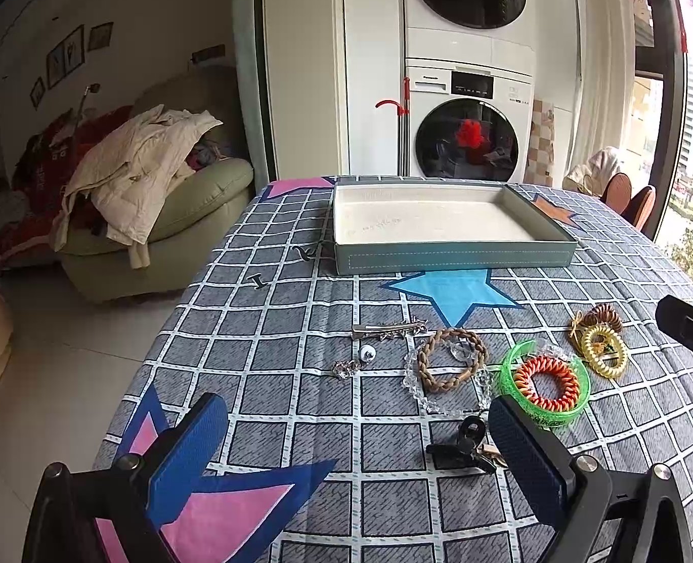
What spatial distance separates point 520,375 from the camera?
7.48 inches

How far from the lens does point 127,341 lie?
40.48 inches

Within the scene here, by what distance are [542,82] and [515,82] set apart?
25.7cm

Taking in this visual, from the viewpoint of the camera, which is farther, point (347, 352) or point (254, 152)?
point (254, 152)

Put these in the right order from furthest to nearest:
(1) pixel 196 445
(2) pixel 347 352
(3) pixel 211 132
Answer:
(3) pixel 211 132 > (2) pixel 347 352 > (1) pixel 196 445

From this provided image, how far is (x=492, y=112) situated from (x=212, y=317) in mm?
1423

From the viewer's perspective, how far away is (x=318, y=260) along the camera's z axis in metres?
0.343

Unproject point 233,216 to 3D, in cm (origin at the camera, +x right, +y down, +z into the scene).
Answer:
(-39.7, -23.3, 104.0)

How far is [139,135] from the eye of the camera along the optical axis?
886 mm

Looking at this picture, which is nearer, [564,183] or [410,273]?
[410,273]

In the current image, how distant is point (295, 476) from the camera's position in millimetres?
153

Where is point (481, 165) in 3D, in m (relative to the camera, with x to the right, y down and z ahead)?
(0.625, -0.556, 1.303)

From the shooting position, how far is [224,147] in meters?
1.199

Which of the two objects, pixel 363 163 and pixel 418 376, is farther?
pixel 363 163

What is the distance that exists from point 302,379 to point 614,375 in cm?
25.7

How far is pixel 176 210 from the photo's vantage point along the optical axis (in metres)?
0.917

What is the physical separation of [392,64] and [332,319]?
1338 millimetres

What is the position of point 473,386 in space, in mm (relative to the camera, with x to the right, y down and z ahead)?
(90, 73, 198)

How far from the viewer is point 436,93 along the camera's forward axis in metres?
1.155

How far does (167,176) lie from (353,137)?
0.847m

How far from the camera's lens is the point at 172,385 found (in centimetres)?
21.1

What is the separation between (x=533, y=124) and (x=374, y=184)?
4.195 ft

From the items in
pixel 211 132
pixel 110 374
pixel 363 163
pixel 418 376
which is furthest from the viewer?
pixel 363 163
